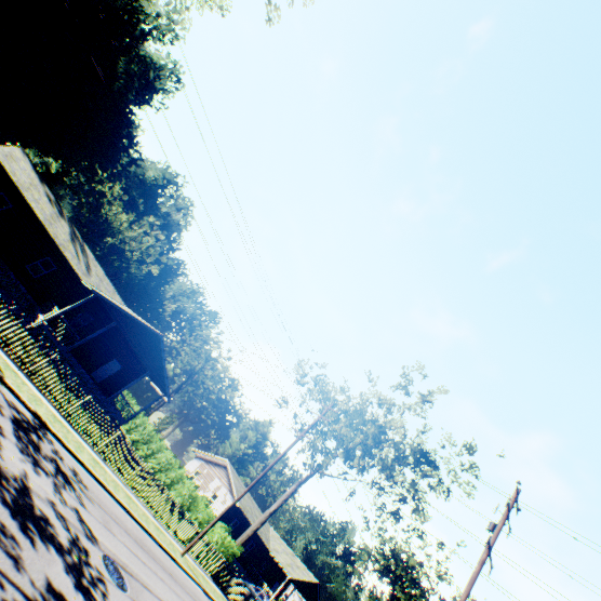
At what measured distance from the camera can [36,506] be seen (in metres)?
7.74

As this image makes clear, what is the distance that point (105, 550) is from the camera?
9.64m

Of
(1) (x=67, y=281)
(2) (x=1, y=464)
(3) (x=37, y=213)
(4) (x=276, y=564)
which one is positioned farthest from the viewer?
(4) (x=276, y=564)

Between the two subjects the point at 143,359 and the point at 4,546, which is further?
the point at 143,359

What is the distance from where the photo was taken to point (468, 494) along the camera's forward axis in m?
26.5

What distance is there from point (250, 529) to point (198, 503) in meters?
4.49

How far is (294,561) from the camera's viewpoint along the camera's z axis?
146ft

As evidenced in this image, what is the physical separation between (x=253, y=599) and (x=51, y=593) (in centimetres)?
2624

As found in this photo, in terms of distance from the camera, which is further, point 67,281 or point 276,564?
point 276,564

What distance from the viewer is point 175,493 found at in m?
28.6

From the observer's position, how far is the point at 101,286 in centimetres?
3144

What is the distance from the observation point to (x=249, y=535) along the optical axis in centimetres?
2685

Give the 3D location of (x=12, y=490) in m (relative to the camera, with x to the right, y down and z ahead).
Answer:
(-5.78, 3.82, 7.29)

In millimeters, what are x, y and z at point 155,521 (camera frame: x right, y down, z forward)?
(-7442, 11391, 18288)

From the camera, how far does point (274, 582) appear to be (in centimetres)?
4643

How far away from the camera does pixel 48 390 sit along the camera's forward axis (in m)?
15.4

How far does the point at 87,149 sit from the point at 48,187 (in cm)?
2985

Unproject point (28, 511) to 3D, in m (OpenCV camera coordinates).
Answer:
(-5.46, 4.26, 7.28)

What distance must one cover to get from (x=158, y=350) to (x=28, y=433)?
18858 mm

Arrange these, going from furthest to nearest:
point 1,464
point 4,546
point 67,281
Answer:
point 67,281, point 1,464, point 4,546

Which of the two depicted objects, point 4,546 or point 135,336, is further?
point 135,336

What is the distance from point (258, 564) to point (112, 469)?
36636 millimetres

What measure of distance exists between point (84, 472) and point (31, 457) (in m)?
4.36
